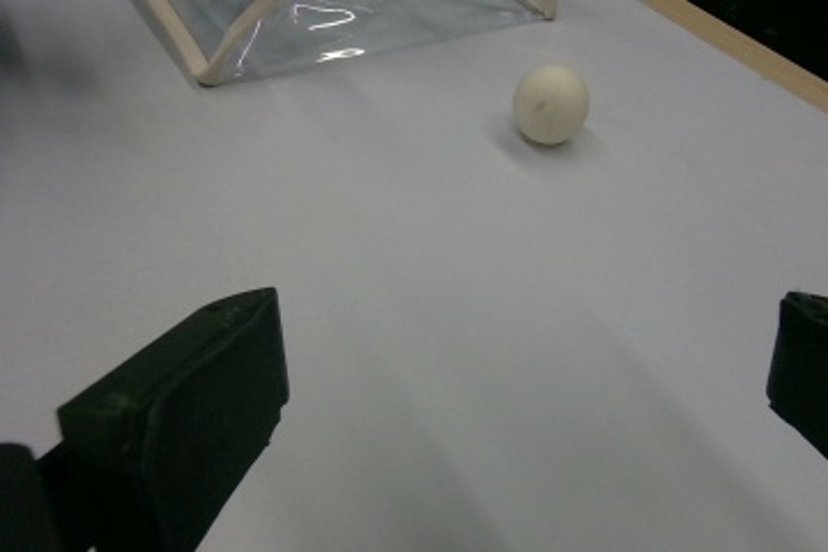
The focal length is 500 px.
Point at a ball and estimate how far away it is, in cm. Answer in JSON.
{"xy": [550, 104], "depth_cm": 24.4}
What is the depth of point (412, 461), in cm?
15.9
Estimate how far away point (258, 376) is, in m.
0.08
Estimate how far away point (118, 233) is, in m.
0.20
